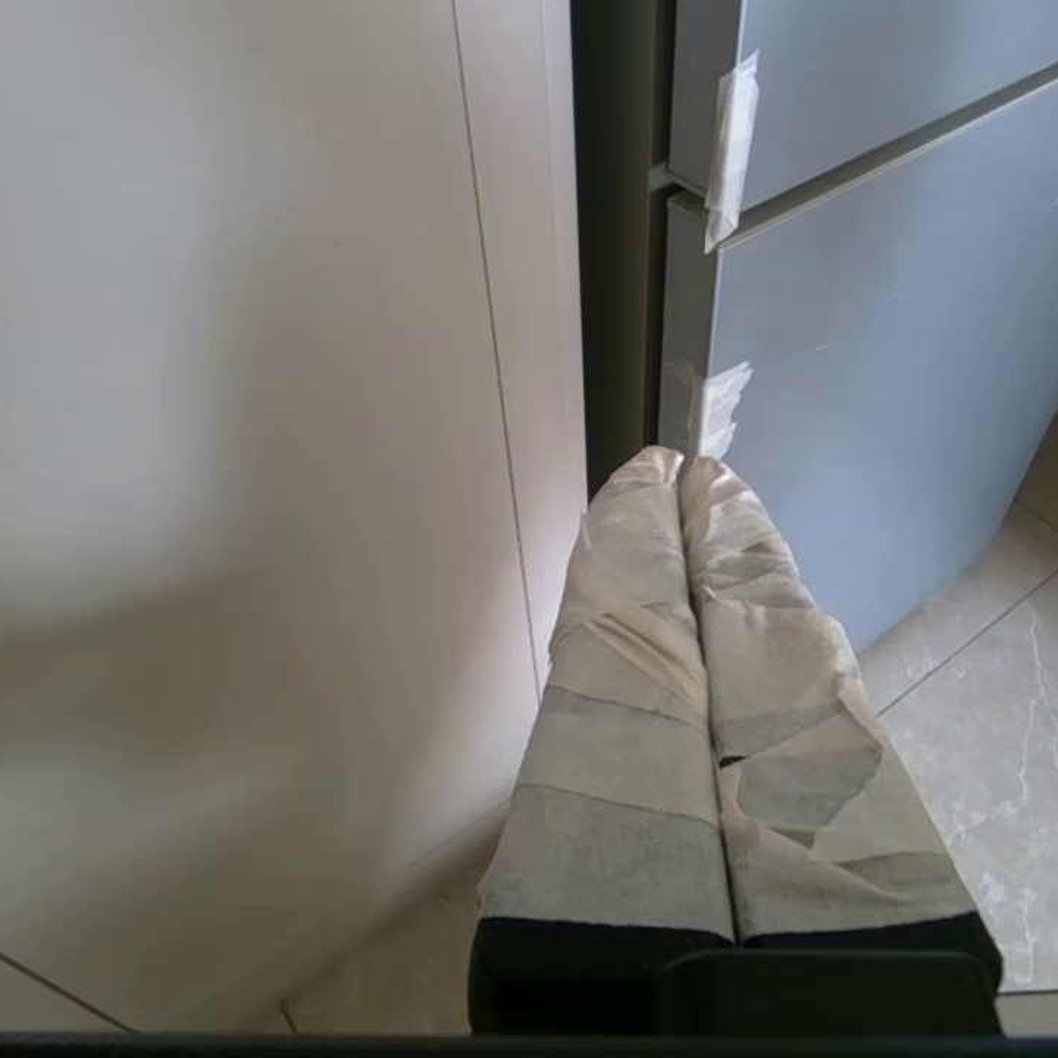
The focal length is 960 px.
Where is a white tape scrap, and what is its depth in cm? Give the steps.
Location: (739, 90)
Endpoints: (720, 240), (741, 62)
Apparent size = √((741 − 720)² + (240 − 62)²) = 179 px
Physical size ≈ 9.5 cm
Depth = focal length × physical size / apparent size = 960 × 9.5 / 179 = 50.9 cm
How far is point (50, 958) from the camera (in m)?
0.702
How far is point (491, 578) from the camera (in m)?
0.750
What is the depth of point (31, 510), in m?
0.457
